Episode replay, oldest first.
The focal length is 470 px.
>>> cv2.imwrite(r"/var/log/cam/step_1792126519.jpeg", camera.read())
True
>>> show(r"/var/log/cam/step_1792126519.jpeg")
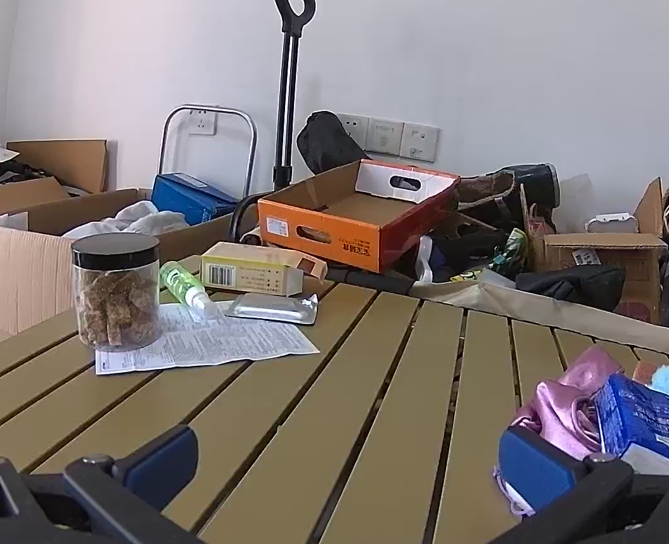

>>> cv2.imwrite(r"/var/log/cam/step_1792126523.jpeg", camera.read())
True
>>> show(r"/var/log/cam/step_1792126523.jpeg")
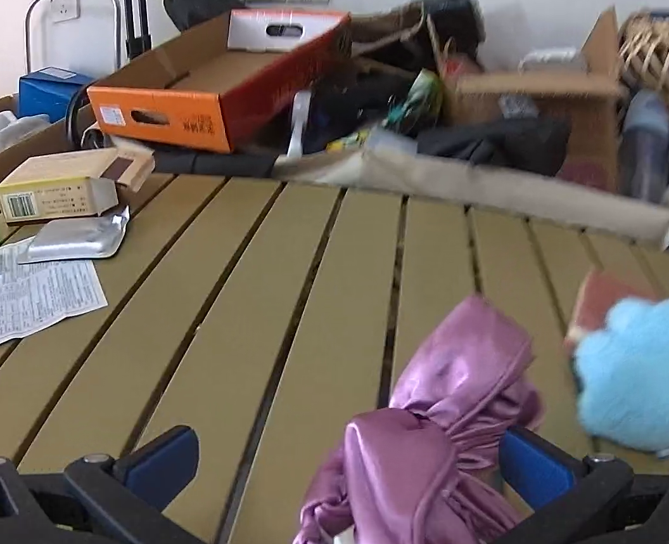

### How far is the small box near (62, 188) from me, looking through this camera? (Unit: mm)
379mm

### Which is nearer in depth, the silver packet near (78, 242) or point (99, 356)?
Point (99, 356)

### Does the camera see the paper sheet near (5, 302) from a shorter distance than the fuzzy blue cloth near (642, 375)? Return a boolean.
False

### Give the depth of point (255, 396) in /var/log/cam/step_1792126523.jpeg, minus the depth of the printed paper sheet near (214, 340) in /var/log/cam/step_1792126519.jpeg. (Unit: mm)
-200mm

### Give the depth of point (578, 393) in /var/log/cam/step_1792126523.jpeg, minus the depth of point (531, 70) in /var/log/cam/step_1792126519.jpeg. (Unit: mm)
-750mm

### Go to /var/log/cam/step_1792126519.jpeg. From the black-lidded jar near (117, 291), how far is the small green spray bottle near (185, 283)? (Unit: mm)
128mm

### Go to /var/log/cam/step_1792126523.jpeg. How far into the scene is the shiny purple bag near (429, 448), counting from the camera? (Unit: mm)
125mm

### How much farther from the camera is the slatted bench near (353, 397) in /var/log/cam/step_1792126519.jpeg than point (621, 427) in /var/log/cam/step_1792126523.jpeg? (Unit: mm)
169mm

